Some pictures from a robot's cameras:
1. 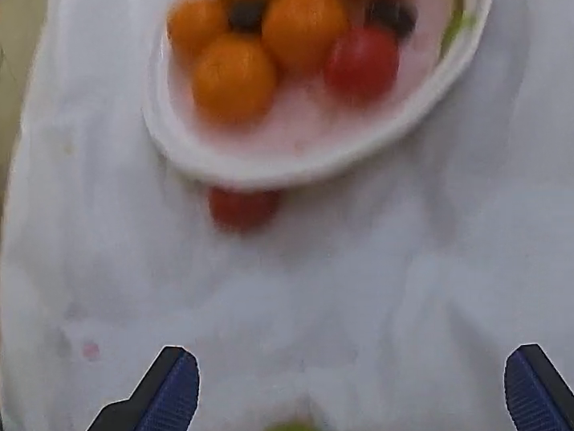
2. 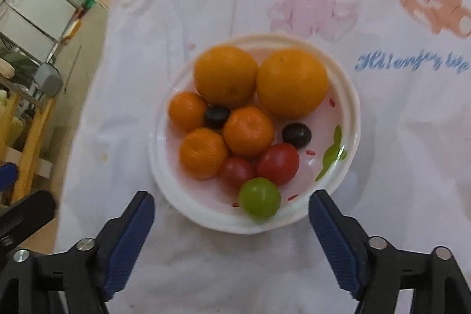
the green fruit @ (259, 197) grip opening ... 32 mm
